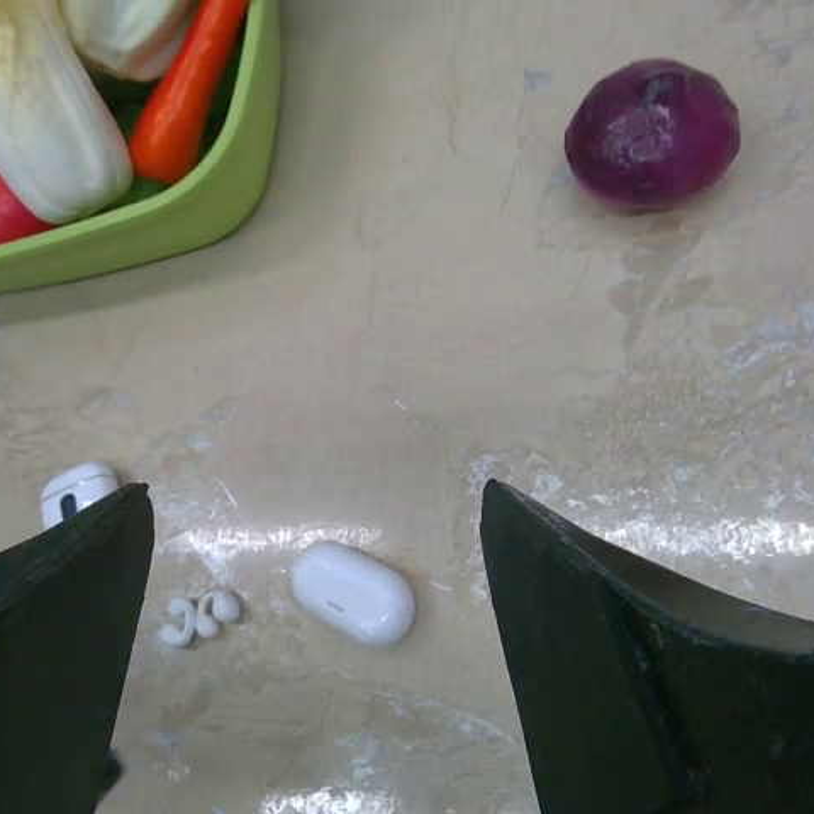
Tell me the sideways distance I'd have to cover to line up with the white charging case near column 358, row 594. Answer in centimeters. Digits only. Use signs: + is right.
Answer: 2.0
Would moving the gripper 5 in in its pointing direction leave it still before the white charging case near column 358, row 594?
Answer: no
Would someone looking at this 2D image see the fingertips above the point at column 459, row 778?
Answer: yes
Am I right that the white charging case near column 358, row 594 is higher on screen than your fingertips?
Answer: no
